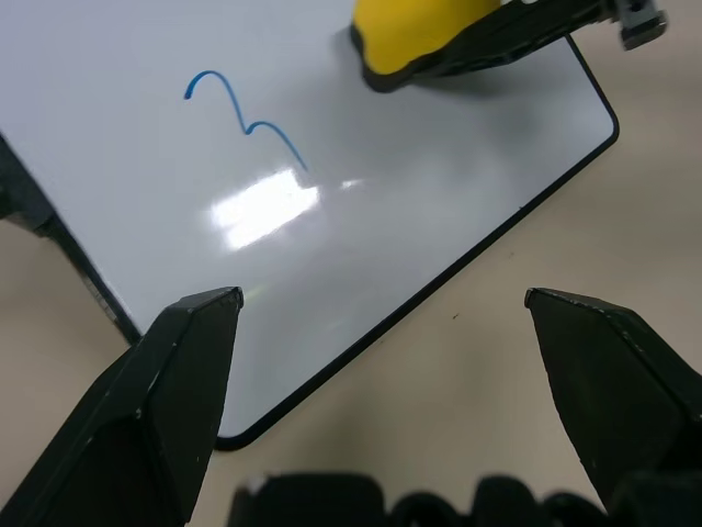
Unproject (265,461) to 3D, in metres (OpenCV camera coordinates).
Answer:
(-0.031, 0.072, 0.158)

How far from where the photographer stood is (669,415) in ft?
0.20

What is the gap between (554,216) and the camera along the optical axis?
0.23m

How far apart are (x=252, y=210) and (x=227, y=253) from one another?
0.065ft

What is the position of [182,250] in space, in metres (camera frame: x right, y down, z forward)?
(-0.061, -0.006, 0.156)

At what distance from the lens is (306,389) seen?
0.544 ft

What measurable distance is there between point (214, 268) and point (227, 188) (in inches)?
1.25

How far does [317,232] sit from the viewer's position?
17.8 centimetres

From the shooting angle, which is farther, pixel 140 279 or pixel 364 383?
pixel 364 383

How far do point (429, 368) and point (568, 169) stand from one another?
0.15m

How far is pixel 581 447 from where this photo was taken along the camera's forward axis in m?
0.08

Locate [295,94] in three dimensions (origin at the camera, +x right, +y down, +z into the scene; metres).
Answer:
(-0.023, -0.073, 0.184)

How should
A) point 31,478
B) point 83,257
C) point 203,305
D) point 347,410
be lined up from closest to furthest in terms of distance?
point 31,478 → point 203,305 → point 83,257 → point 347,410

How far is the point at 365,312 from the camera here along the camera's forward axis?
0.18 meters

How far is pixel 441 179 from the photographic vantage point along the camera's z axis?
0.21 meters

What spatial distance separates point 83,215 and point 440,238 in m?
0.14

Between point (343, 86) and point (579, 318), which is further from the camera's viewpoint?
point (343, 86)

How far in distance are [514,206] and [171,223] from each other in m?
0.17

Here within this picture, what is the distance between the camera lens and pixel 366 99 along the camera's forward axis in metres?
0.20

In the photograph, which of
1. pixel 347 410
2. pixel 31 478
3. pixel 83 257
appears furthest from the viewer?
pixel 347 410

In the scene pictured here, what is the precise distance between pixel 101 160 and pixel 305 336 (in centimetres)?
9.7

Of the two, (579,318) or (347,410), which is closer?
(579,318)

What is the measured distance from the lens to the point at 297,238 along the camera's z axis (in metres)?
0.17
